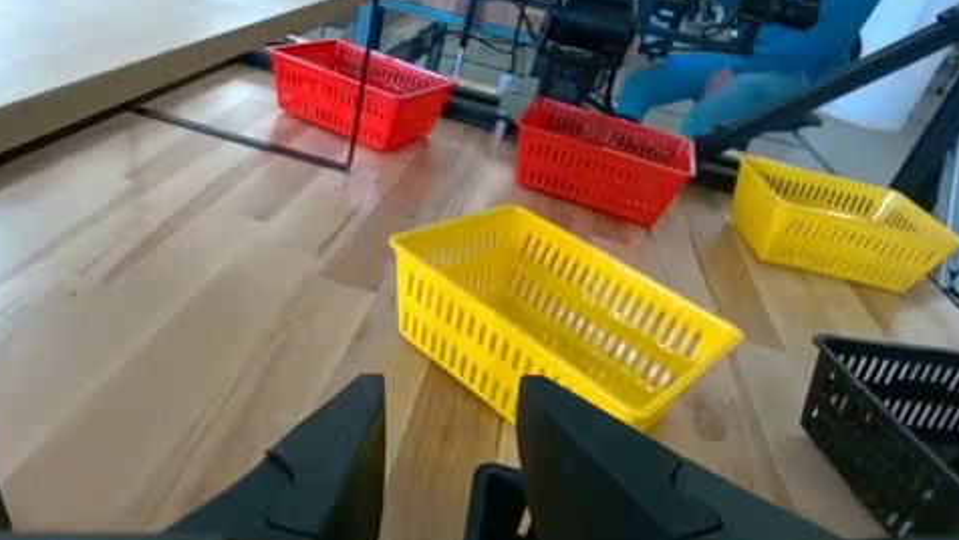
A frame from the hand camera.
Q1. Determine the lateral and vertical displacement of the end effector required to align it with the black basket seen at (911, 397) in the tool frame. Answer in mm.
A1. 275 millimetres to the right, 123 millimetres down

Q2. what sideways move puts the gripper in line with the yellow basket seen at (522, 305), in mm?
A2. 63 millimetres to the right

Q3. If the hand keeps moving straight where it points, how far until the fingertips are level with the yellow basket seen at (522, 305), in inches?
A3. 11.1 inches

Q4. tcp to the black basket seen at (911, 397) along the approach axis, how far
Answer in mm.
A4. 226 millimetres

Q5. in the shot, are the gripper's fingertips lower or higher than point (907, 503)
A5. higher

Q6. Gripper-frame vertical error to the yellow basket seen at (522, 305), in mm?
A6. 89 millimetres down

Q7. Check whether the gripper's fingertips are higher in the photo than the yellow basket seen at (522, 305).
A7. no

